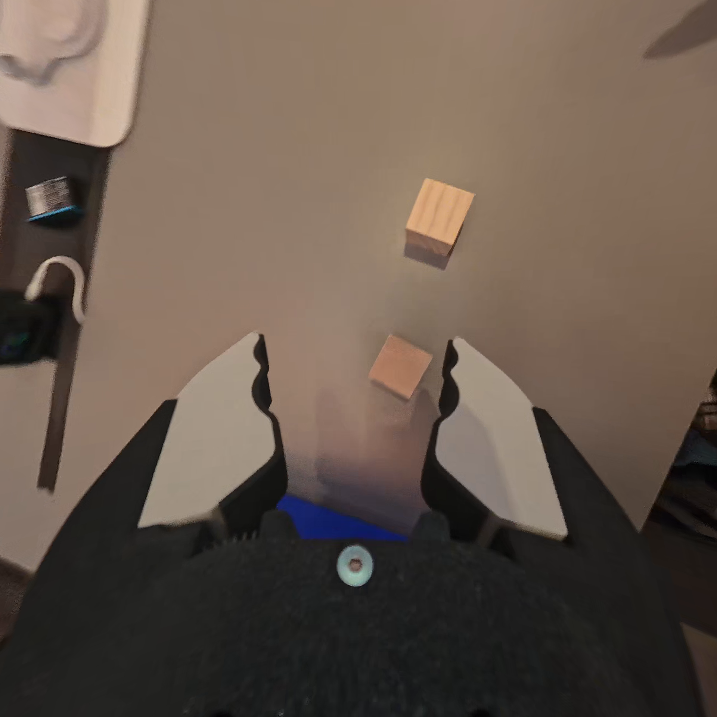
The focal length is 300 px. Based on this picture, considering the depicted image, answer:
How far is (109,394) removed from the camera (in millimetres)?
331

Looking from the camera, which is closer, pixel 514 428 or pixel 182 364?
pixel 514 428

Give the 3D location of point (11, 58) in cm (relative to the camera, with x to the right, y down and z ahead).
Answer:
(-32.1, -27.8, 27.8)

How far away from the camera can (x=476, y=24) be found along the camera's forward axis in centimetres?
24.3

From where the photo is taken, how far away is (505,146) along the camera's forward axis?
0.25 m

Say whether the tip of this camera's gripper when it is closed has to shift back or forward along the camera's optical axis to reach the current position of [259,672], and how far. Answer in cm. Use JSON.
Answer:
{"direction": "back", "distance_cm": 10.5}

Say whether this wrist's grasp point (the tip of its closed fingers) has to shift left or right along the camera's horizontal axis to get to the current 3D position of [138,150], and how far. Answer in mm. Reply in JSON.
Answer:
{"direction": "left", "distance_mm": 217}

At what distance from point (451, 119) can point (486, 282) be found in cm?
13.9

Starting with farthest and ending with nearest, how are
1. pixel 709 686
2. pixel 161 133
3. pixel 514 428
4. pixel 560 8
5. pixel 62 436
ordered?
pixel 709 686, pixel 62 436, pixel 161 133, pixel 560 8, pixel 514 428

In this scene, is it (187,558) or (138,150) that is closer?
(187,558)

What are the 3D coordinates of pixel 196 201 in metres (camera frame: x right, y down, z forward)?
(-0.159, -0.154, 0.295)

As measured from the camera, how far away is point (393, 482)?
292 mm

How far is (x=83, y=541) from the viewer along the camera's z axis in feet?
0.18

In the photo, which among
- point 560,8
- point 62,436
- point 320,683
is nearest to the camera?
point 320,683

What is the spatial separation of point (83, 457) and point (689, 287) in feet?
2.00

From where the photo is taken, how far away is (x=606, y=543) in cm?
5.7

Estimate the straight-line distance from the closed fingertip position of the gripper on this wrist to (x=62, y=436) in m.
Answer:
0.41

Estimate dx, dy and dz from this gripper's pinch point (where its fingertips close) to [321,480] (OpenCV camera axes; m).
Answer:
(-0.036, 0.132, 0.159)

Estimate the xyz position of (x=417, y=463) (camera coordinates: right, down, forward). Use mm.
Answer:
(56, 100, 286)

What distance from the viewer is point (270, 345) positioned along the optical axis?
0.978 ft

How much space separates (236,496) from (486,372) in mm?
83

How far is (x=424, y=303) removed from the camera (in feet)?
0.89

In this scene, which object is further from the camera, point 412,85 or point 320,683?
point 412,85

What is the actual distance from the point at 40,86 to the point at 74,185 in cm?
9.7

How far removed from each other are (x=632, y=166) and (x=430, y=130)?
0.16m

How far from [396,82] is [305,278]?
0.18 meters

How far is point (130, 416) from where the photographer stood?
33.0 cm
